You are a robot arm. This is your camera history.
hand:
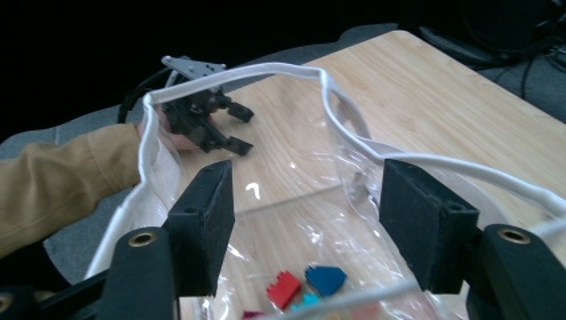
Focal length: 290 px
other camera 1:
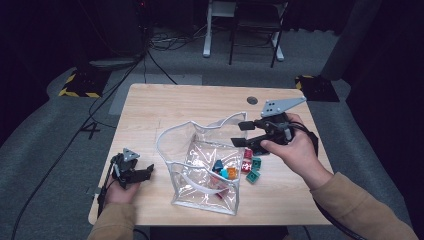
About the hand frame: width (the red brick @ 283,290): 33 mm
